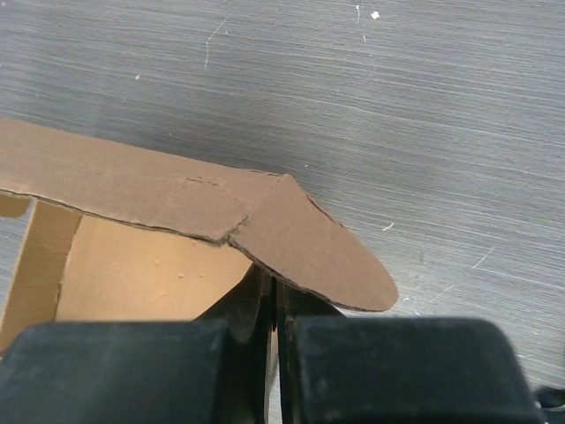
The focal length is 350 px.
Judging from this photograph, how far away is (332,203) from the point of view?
35.2 centimetres

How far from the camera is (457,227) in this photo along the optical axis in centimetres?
33.2

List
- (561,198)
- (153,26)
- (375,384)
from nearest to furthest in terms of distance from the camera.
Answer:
(375,384)
(561,198)
(153,26)

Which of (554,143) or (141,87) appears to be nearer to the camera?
(554,143)

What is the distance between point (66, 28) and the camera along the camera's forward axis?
400mm

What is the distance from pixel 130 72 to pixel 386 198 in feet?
1.024

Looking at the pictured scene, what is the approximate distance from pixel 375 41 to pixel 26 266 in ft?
1.374

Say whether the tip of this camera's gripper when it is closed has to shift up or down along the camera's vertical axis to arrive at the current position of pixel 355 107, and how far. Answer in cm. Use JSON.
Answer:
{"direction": "up", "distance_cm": 12.6}

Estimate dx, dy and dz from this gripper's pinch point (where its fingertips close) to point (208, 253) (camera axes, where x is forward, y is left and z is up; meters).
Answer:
(0.220, 0.071, -0.022)

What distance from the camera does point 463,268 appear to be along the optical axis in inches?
13.05

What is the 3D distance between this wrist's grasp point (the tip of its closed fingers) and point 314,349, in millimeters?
116

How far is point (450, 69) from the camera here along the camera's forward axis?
0.330m

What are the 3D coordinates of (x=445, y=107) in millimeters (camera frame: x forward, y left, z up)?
(331, -161, 105)

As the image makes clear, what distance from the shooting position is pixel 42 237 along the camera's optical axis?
13.99 inches

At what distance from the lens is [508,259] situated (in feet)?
1.065

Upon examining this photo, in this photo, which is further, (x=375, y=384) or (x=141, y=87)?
(x=141, y=87)

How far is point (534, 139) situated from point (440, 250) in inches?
5.26

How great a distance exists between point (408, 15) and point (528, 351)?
0.341 m

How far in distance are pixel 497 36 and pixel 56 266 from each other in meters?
0.510

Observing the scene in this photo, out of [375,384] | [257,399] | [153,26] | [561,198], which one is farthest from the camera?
[153,26]

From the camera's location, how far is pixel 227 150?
369 mm

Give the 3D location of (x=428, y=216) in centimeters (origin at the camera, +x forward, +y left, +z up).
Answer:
(33.6, -14.7, -0.1)

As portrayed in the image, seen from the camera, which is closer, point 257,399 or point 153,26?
point 257,399

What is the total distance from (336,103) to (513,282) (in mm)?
241

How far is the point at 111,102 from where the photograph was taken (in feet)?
1.286

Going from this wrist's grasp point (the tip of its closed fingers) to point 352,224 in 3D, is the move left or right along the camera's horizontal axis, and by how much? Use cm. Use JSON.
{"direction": "right", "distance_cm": 7.7}

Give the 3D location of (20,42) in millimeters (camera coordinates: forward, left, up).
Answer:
(411, 308, 207)
